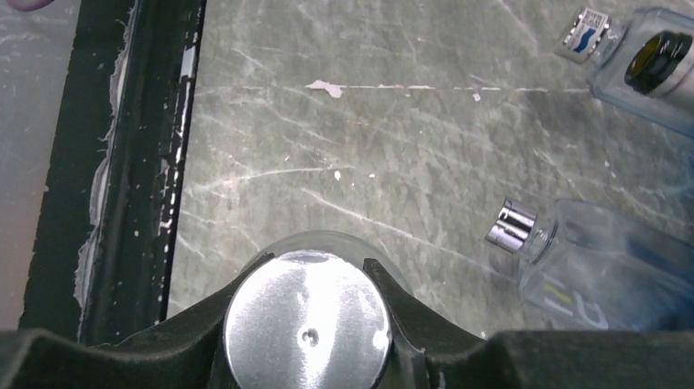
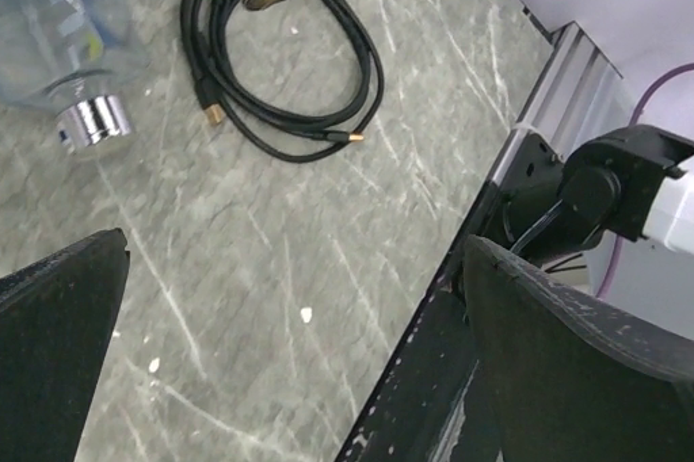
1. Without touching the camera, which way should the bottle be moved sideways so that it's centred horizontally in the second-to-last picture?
left
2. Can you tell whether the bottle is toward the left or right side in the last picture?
left
